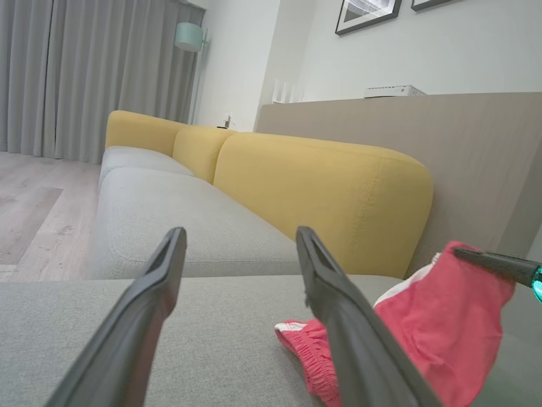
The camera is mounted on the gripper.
Input: I'd like the distance from the camera to the point at (47, 254). Use m. Roughly is fine. Number only.
Output: 1.0
Input: Is the point at (525, 210) further back in the scene than the point at (511, 389)?
Output: Yep
Input: The point at (49, 89) or the point at (352, 73), farther from camera?
Output: point at (49, 89)
Input: Is the point at (43, 215) in front of the point at (14, 147), as seen from the camera?
Output: Yep
Input: Give me the direct distance from the point at (525, 210) to the point at (43, 215). Use m. Roughly is fine. Number only.
Output: 2.0
